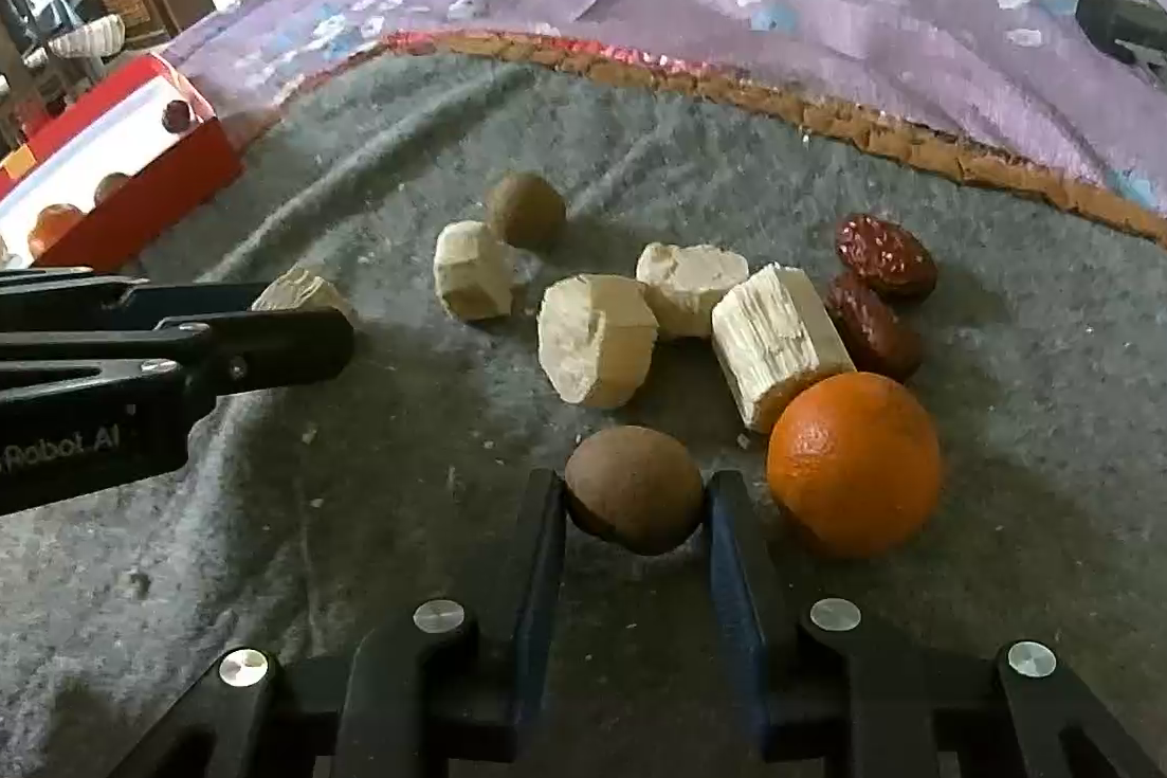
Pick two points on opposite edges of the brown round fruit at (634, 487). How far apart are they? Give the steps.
Physical size ≈ 2.2 cm
Edge pixels: (613, 541), (657, 431)
Size in the image = √((657 − 613)² + (541 − 431)²) = 118 px
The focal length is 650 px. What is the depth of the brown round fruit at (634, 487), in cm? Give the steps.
Depth = focal length × physical size / size in the image = 650 × 2.2 / 118 = 12.1 cm
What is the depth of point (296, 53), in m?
0.34
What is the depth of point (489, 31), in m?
0.28
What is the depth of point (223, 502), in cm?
14.7
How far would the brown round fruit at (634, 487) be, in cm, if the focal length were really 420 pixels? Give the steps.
Depth = focal length × physical size / size in the image = 420 × 2.2 / 118 = 7.8 cm
